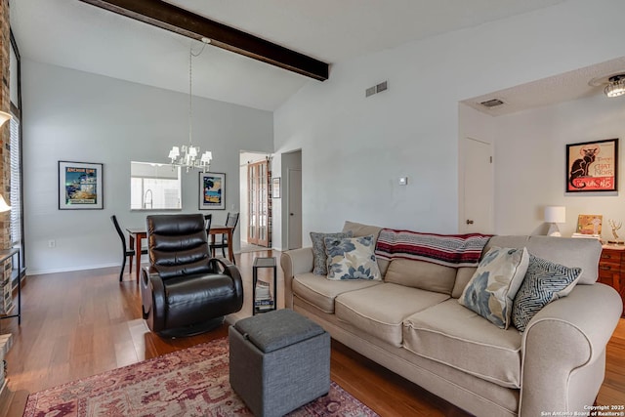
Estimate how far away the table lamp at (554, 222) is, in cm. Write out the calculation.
Edges: (554, 206), (554, 236)
True size ≈ 35.0 cm
Size in pixels = 236 − 206 = 30 px
Focal length ≈ 300 px
Distance from the camera = focal length × true size / size in pixels = 300 × 35.0 / 30 = 350.0 cm
